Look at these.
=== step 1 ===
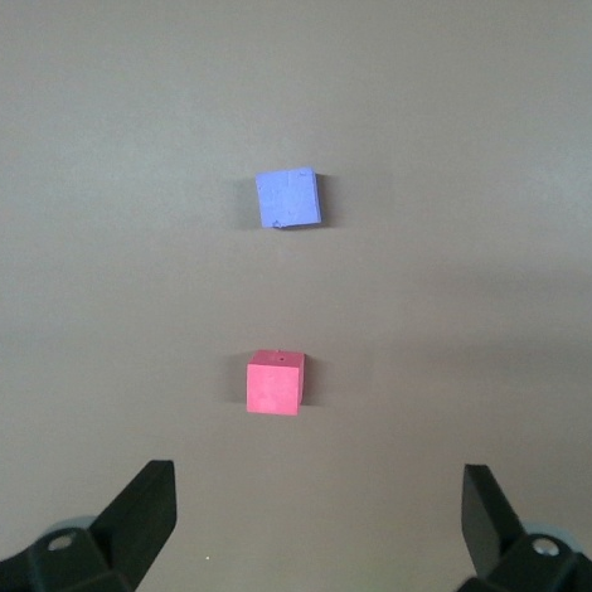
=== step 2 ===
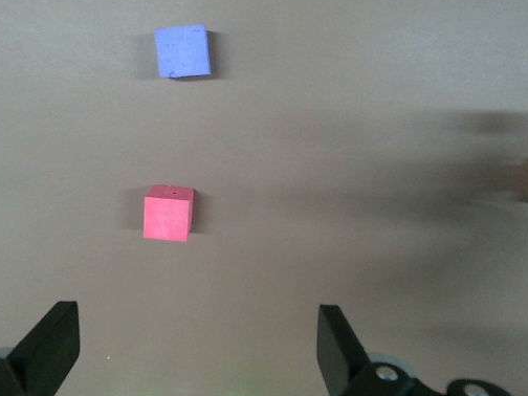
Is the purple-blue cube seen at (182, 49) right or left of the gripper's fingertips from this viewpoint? left
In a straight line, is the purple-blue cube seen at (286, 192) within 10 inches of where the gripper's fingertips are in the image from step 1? no
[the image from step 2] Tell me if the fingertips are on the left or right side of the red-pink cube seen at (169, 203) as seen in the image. right
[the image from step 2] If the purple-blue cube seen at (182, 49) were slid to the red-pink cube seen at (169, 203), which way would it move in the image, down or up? down
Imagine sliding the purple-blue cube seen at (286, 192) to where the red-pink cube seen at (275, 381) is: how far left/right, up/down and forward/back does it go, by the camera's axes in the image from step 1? left 0.7 inches, then down 8.2 inches, then forward 1.5 inches
